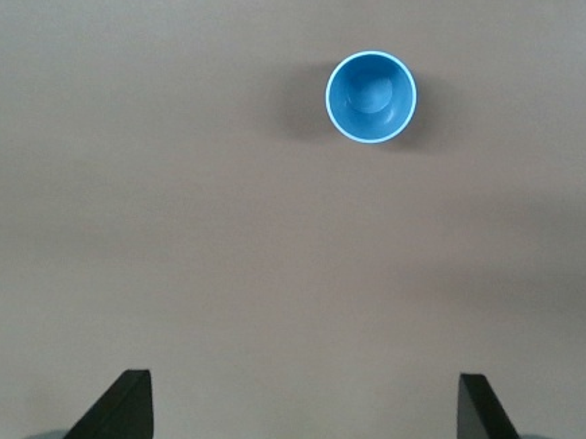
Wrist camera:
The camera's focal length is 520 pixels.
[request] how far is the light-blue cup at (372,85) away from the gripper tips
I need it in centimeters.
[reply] 42.7 centimeters
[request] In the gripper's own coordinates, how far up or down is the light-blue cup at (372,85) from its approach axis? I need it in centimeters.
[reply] up: 12.9 centimeters
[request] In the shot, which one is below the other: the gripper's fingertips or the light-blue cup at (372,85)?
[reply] the gripper's fingertips
